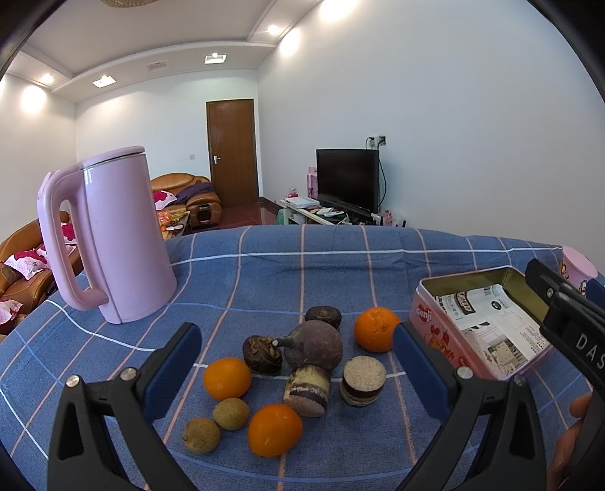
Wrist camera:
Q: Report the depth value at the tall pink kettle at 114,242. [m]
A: 0.208 meters
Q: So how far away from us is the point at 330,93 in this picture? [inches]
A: 70.0 inches
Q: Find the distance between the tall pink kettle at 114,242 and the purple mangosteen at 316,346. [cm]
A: 24.6 centimeters
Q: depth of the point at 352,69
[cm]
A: 142.0 centimeters
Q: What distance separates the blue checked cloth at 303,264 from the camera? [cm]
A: 30.8 centimeters
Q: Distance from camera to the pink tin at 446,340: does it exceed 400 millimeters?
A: nope
